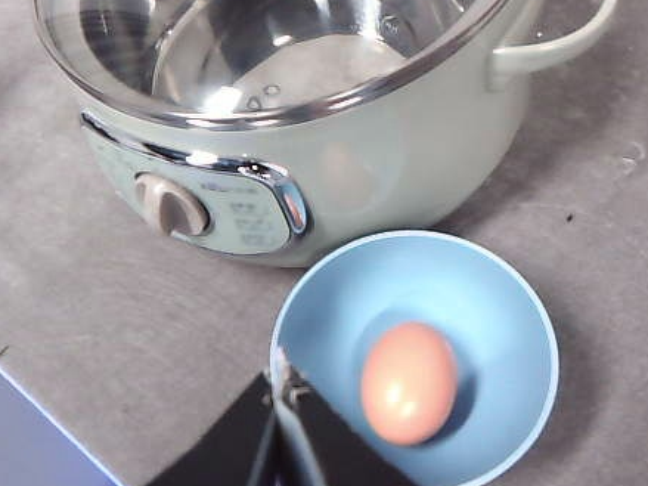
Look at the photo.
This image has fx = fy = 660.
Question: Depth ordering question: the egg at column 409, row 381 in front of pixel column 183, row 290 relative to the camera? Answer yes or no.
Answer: Yes

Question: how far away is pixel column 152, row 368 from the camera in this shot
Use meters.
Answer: Looks like 0.361 m.

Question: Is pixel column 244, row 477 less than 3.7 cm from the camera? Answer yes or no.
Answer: No

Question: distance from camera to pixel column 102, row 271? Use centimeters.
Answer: The depth is 39.8 cm.

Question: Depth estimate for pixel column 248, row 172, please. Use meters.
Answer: Estimated at 0.280 m.

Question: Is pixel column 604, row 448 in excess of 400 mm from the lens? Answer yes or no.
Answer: No

